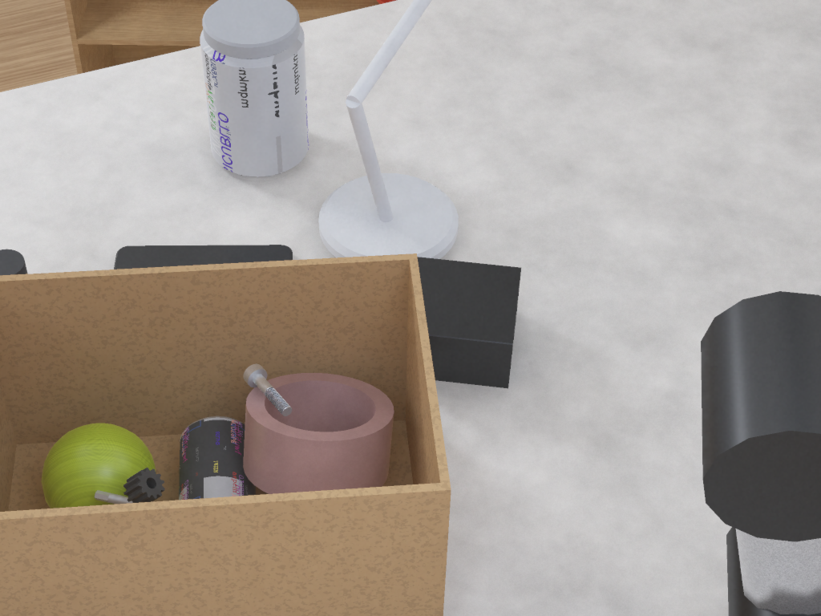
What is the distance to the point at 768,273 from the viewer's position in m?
1.199

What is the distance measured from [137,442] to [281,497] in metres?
0.198

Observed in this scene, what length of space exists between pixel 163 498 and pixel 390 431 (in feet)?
0.591

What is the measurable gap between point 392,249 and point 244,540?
1.328ft

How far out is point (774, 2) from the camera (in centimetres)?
149.0

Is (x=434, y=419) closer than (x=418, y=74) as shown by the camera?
Yes

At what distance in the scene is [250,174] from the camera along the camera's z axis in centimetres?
126.5

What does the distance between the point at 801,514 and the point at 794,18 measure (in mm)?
909

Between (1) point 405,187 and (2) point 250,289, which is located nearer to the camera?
(2) point 250,289

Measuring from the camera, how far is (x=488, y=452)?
1.057 metres

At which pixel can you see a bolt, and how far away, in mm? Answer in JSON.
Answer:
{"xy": [259, 381], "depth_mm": 973}

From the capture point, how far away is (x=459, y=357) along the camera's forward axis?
108.4 centimetres

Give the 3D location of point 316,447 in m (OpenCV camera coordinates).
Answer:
(-0.061, 0.091, 0.924)

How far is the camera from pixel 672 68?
4.603ft

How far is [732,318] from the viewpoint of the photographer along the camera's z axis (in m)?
0.706

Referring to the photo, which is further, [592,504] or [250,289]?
[592,504]

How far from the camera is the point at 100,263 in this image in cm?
119.3

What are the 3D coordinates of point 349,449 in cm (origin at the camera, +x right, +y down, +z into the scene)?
(-4.0, 9.3, 93.0)

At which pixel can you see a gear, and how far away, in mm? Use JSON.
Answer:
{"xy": [144, 486], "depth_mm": 917}
